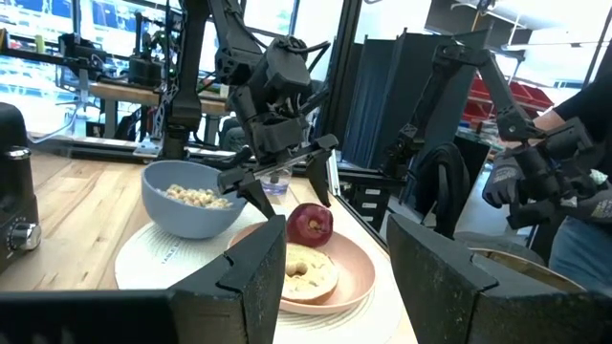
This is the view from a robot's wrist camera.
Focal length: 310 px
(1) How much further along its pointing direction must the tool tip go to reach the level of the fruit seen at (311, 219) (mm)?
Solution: 284 millimetres
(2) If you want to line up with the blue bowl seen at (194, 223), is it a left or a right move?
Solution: left
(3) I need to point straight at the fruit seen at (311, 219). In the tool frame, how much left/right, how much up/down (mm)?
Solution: left 8 millimetres, down 147 millimetres
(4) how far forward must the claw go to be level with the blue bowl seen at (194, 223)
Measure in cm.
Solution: 25.7 centimetres
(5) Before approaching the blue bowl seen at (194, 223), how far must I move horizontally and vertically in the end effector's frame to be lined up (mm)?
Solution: left 159 millimetres, down 138 millimetres
